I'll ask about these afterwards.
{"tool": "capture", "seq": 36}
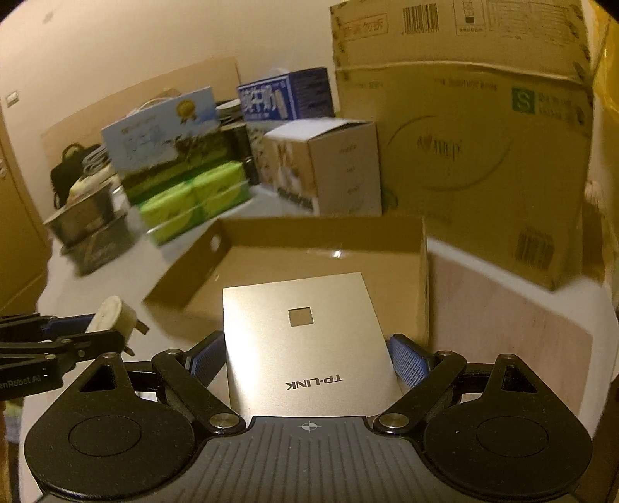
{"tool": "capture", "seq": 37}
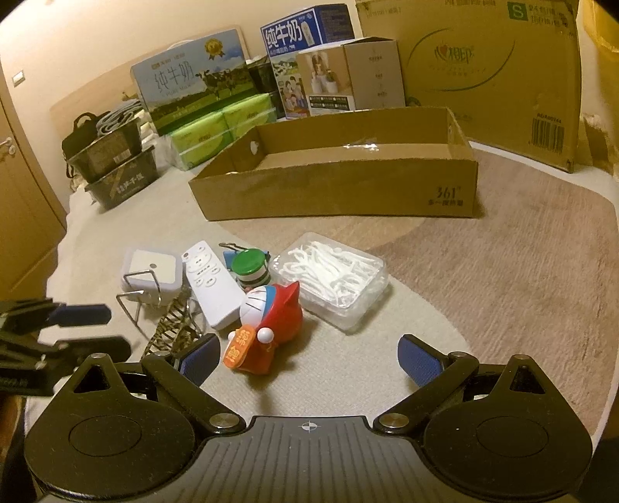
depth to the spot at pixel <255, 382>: 195 mm
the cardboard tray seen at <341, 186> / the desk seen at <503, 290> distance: 186 mm
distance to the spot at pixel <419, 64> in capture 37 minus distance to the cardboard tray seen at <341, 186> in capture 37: 98 mm
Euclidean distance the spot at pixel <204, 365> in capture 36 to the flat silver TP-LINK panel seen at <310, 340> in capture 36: 49 mm
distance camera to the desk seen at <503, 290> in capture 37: 199 mm
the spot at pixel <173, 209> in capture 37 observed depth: 453 mm
